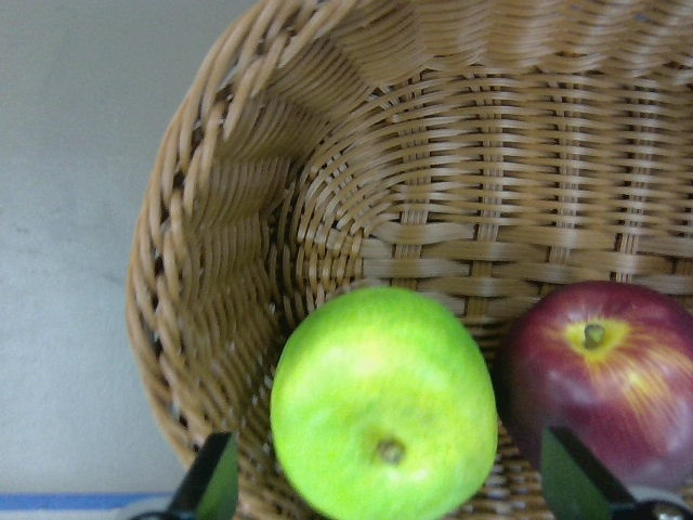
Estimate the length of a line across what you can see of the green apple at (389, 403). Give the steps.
Actual size ≈ 7.5 cm
Edges: (271, 403), (494, 403)
Size in pixels = 494 - 271 = 223 px
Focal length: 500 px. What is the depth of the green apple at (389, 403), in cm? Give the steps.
Depth = focal length · actual size / size in pixels = 500 · 7.5 / 223 = 16.8 cm
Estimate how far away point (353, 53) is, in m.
0.165
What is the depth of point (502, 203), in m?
0.220
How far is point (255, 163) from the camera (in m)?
0.174
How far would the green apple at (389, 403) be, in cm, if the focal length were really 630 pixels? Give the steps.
Depth = focal length · actual size / size in pixels = 630 · 7.5 / 223 = 21.2 cm
